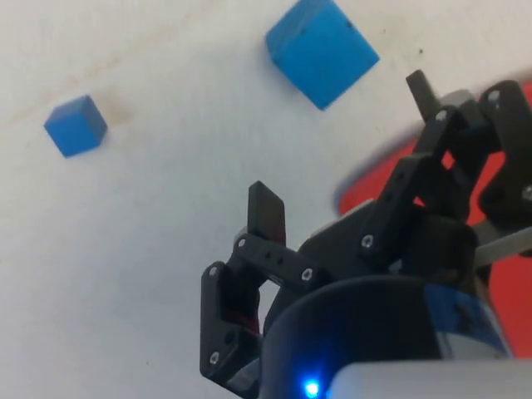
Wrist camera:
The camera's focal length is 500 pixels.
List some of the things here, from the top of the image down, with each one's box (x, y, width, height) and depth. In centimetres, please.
1. blue cube: [266, 0, 113, 110], 30.6 cm
2. red plastic container: [339, 82, 193, 275], 50.9 cm
3. blue cube: [44, 96, 63, 61], 35.0 cm

